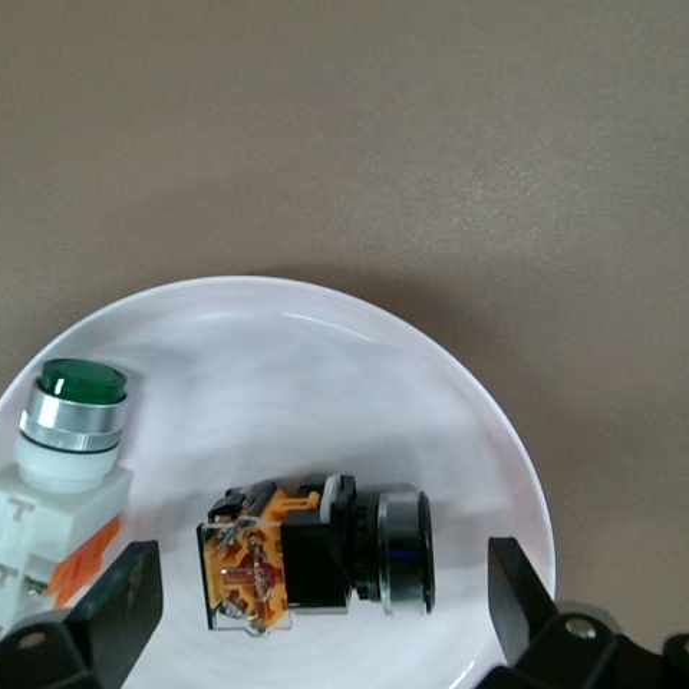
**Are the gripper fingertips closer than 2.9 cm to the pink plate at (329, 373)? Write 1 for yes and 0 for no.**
0

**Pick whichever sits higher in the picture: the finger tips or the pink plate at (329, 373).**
In the picture, the pink plate at (329, 373) appears higher than the finger tips.

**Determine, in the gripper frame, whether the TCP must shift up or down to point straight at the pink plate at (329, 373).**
Shift up.

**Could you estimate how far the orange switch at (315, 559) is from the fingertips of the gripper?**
About 0.7 cm straight-line.

